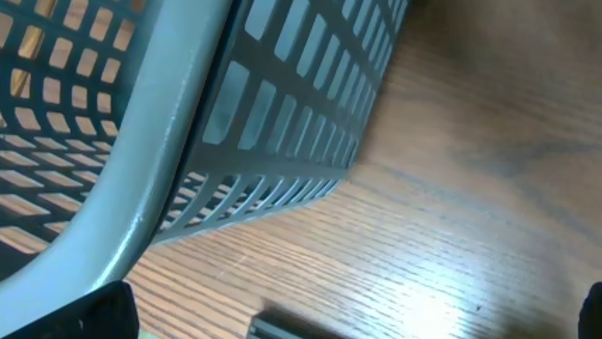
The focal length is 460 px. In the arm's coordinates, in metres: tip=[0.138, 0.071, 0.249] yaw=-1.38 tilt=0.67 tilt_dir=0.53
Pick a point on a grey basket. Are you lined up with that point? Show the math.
Grey basket: pixel (258, 75)
Going straight down, the gripper lands at: (446, 249)
Gap right in the picture ≈ -0.044 m
Gap up in the picture ≈ 0.067 m
Picture right, in the arm's axes = (cos(yaw), sin(yaw)) = (cos(-1.38), sin(-1.38)) = (0.190, -0.982)
Picture up, in the arm's axes = (-sin(yaw), cos(yaw)) = (0.982, 0.190)
Move = gap right × picture right + gap up × picture up = -0.044 × (0.190, -0.982) + 0.067 × (0.982, 0.190) = (0.057, 0.056) m
Goal = tip + move = (0.138, 0.071) + (0.057, 0.056) = (0.195, 0.127) m
Distance to move = √(0.057² + 0.056²) = 0.080 m
Lined up (within 0.02 m)? 0.080 ≥ 0.02, so no
